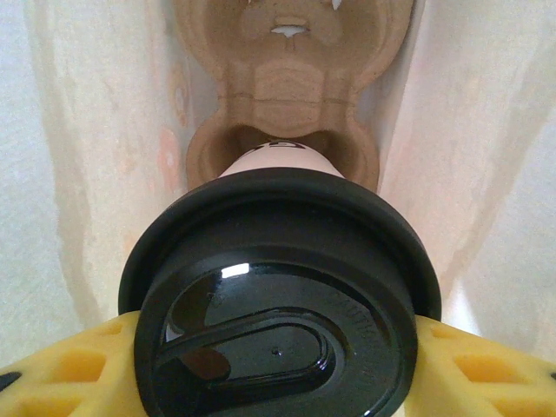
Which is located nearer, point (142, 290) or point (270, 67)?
point (142, 290)

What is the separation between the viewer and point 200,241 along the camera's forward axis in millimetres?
75

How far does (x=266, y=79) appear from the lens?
17.1 centimetres

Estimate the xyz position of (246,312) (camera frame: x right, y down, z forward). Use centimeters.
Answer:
(-0.8, 2.4, 7.7)

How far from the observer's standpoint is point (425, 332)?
80mm

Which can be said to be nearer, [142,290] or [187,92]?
[142,290]

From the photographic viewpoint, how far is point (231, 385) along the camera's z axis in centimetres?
8.8

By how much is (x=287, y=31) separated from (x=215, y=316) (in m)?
0.171

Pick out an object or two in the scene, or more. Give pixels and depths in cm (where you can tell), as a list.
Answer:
- brown moulded-pulp cup tray (287,87): 17.3 cm
- tall pale-yellow paper bag (78,148)
- round black plastic lid (278,287): 7.3 cm

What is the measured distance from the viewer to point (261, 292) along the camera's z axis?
0.074m

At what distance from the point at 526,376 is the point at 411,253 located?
32 mm

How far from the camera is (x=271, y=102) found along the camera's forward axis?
176 mm

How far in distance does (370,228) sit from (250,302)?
0.110ft

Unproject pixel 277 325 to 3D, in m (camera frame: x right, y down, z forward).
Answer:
(-0.001, 0.027, 0.078)

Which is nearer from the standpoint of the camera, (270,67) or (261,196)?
(261,196)

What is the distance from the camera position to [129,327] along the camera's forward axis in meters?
0.082

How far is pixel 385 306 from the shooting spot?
0.237ft

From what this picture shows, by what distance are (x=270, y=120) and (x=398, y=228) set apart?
0.383 ft
